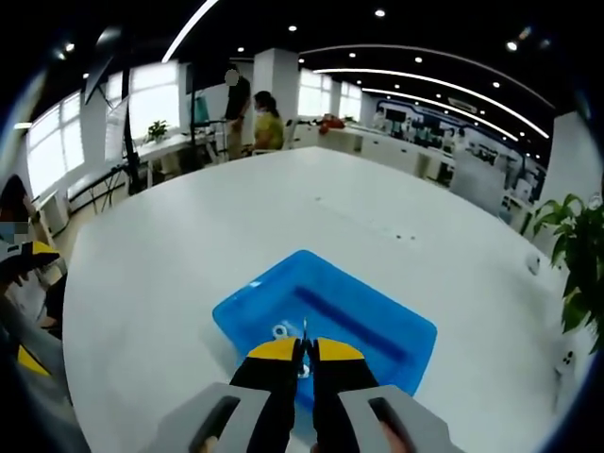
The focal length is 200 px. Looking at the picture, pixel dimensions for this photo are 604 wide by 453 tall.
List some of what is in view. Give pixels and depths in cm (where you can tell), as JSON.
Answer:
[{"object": "blue container", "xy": [377, 330], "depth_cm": 18.4}, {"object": "tweezers", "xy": [305, 330]}]

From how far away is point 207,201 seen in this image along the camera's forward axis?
16.68 inches

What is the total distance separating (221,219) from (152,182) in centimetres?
176.7

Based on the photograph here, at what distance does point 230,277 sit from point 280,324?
9.6 cm

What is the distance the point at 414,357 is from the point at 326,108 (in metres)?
6.321

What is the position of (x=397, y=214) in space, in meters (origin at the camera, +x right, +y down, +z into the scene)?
(0.217, -0.060, 0.427)

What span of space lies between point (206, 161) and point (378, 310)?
8.142ft

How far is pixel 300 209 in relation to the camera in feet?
1.343

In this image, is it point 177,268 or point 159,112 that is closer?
point 177,268

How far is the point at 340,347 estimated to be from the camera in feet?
0.287

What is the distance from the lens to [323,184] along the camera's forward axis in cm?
53.7

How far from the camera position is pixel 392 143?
83.12 inches

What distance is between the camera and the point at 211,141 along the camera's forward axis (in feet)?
5.887

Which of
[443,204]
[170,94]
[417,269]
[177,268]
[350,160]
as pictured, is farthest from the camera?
[170,94]

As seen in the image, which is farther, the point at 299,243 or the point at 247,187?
the point at 247,187

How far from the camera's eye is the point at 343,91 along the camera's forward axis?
15.744 feet

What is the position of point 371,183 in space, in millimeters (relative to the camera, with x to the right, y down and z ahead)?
(211, -179, 587)

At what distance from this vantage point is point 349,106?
5.107 meters
